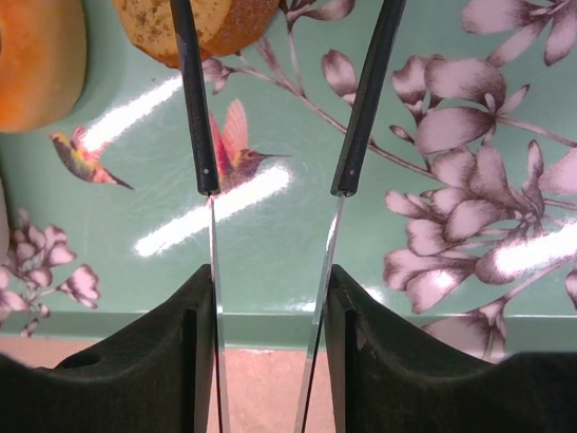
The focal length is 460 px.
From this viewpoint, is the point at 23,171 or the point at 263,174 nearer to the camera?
the point at 263,174

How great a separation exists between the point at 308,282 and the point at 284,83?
0.322 ft

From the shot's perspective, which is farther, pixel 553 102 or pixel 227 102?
pixel 227 102

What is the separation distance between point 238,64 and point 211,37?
0.095ft

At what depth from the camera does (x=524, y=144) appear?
0.618 feet

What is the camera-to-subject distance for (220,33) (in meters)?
0.19

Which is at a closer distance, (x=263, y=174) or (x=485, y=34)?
(x=485, y=34)

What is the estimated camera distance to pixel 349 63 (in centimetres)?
19.9

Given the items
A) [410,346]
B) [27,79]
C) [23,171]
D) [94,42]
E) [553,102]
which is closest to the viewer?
[410,346]

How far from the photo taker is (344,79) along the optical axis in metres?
0.20

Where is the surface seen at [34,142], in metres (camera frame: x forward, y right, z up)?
(0.260, -0.148, 0.043)

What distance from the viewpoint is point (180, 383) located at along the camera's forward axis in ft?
0.27

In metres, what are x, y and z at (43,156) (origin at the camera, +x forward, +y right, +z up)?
(0.261, -0.143, 0.035)

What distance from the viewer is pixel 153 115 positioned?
0.23 m

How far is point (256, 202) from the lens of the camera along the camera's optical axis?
23.0 cm

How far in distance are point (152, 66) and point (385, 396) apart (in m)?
0.21

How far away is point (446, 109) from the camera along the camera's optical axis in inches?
7.61

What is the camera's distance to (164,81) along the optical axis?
226 millimetres

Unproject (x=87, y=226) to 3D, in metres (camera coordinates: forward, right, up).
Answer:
(0.266, -0.120, -0.006)

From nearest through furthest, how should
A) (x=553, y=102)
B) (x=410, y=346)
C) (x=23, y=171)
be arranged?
(x=410, y=346) < (x=553, y=102) < (x=23, y=171)

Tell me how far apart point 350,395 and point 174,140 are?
0.579 feet

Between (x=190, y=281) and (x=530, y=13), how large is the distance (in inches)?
6.34

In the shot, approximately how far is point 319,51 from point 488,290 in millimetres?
132
